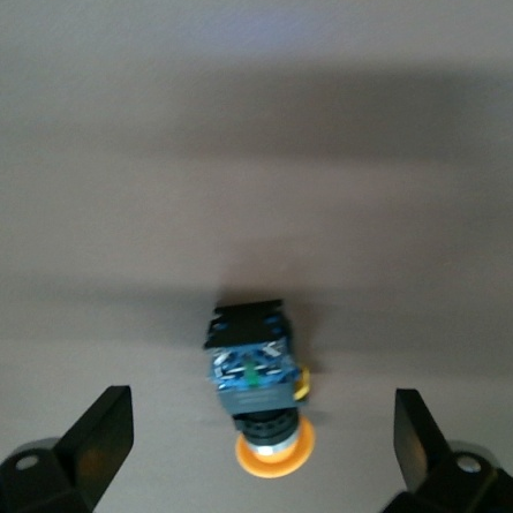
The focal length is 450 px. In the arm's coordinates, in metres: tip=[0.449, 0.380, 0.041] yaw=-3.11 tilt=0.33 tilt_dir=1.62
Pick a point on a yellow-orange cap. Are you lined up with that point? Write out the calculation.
Yellow-orange cap: pixel (276, 458)
Where the gripper would land: (270, 364)
Gap right in the image ≈ 0.000 m
Gap up in the image ≈ -0.056 m
Image right, in the arm's axes = (cos(yaw), sin(yaw)) = (cos(-3.11), sin(-3.11)) = (-1.000, -0.032)
Image up, in the arm's axes = (-sin(yaw), cos(yaw)) = (0.032, -1.000)
Move = gap right * image right + gap up * image up = 0.000 * (-1.000, -0.032) + (-0.056) * (0.032, -1.000) = (-0.002, 0.056) m
Target = tip + move = (0.449, 0.380) + (-0.002, 0.056) = (0.447, 0.436) m
Distance to move = sqrt((-0.002)^2 + 0.056^2) = 0.056 m
Lined up (within 0.02 m)? 0.056 >= 0.02, so no
